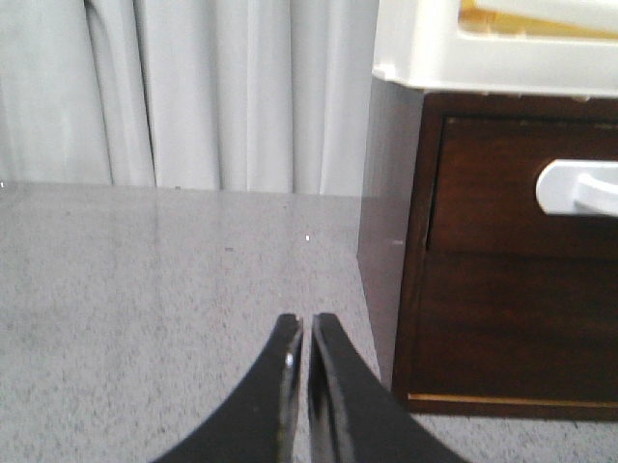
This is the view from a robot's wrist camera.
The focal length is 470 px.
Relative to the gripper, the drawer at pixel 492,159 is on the right.
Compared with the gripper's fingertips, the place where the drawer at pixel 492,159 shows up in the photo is higher.
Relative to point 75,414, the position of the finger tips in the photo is higher.
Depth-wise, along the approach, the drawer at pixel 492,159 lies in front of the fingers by 16.3 centimeters.
